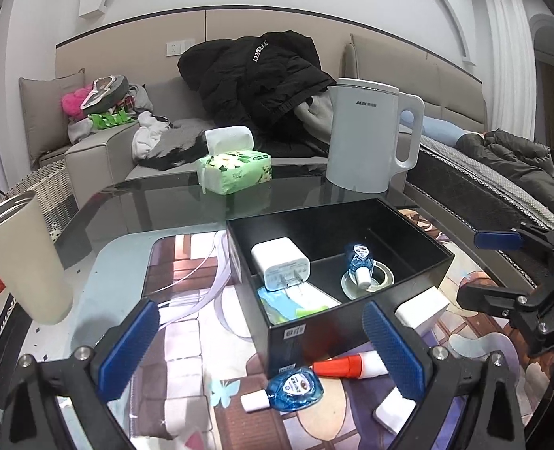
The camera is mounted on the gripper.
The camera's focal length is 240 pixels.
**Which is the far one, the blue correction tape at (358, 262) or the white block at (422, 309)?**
the blue correction tape

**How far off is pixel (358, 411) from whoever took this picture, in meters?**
0.13 meters

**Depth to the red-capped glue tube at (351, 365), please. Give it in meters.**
0.15 meters

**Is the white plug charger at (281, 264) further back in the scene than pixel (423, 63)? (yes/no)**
no

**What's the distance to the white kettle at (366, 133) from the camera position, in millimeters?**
418 millimeters

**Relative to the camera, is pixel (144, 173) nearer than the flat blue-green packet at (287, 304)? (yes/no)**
no

